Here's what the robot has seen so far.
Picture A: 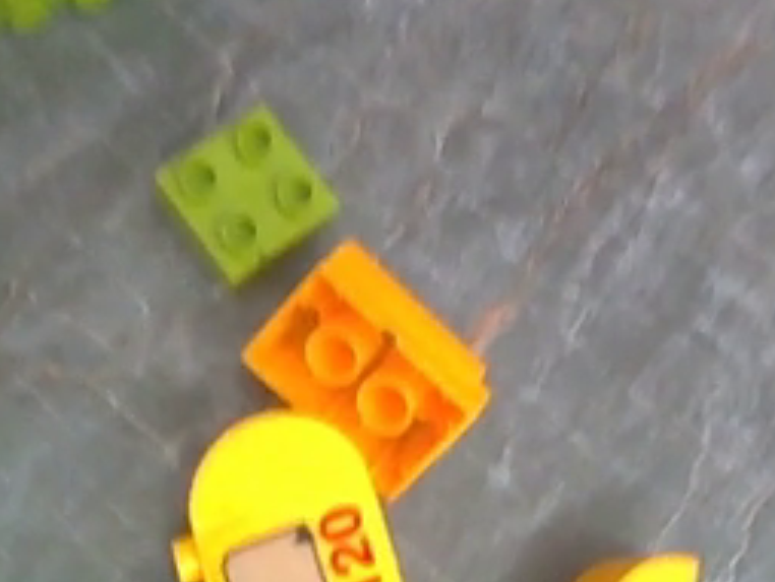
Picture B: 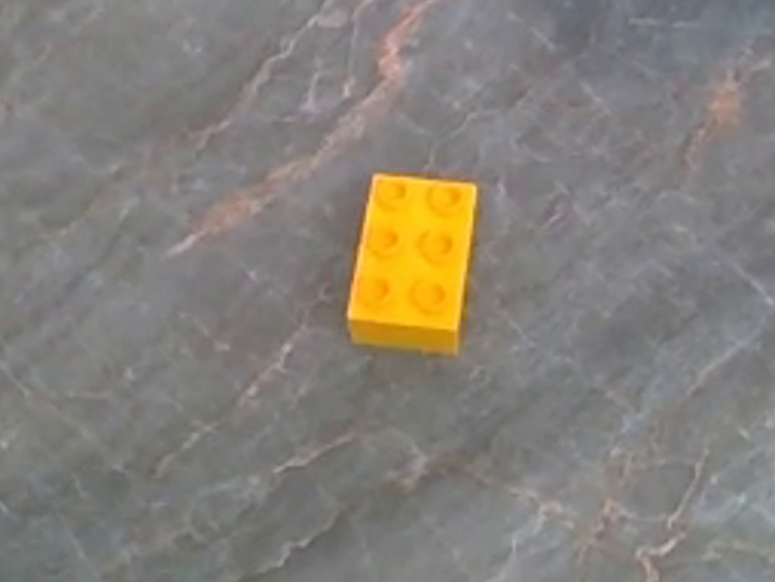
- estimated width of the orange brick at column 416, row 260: 3.2 cm
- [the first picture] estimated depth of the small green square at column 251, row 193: 28.3 cm
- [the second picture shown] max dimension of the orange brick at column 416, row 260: 5.2 cm
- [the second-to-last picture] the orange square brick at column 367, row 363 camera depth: 27.0 cm
